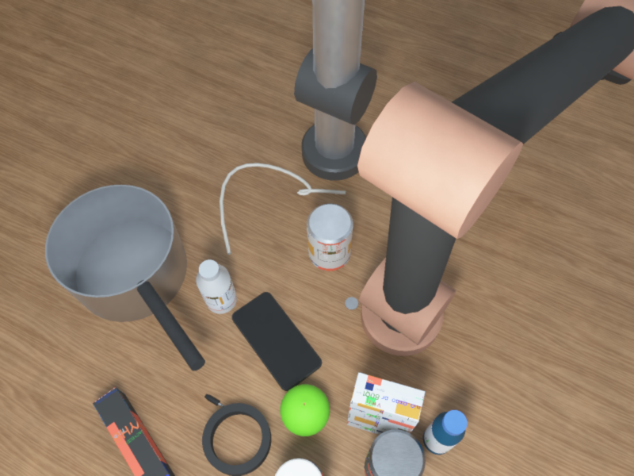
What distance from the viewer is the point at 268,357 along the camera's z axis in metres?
0.925

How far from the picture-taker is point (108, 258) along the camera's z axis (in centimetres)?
101.7

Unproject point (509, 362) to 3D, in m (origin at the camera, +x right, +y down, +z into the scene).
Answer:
(0.306, 0.199, 0.924)

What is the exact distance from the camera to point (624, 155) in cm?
111.1

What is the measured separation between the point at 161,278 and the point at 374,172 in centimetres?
50.6

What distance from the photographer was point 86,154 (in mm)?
1129

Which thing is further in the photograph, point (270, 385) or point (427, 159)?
point (270, 385)

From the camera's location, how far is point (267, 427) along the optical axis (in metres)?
0.859

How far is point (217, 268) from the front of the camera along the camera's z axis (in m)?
0.875

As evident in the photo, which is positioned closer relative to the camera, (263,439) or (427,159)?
(427,159)

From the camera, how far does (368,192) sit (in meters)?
1.079

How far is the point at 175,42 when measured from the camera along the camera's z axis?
4.163 feet

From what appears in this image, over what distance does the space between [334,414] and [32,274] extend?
575 mm

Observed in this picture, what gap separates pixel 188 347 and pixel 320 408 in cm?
20.9

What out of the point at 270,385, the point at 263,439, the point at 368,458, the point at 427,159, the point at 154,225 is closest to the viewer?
the point at 427,159

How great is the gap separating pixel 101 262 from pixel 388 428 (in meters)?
0.563

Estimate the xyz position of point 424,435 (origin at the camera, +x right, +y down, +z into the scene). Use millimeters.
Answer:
(159, 293, 859)
